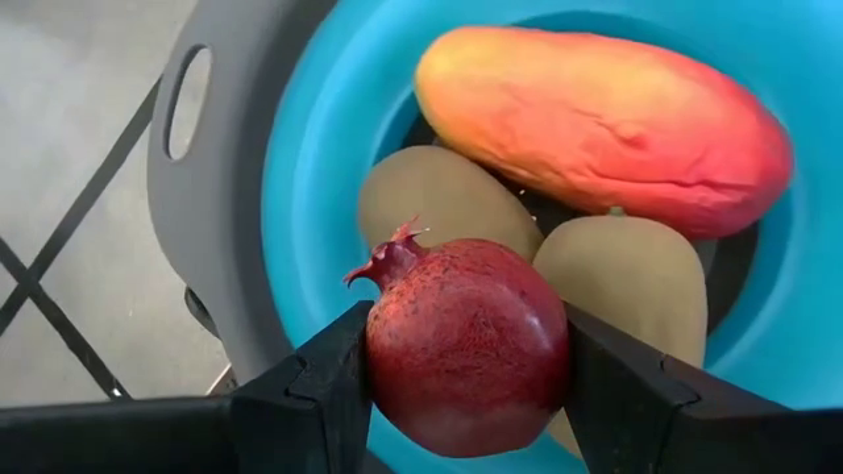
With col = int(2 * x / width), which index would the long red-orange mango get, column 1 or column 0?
Column 1
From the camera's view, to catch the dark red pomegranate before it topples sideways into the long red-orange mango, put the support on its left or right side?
Right
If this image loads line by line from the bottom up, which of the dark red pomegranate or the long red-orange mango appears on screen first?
The dark red pomegranate
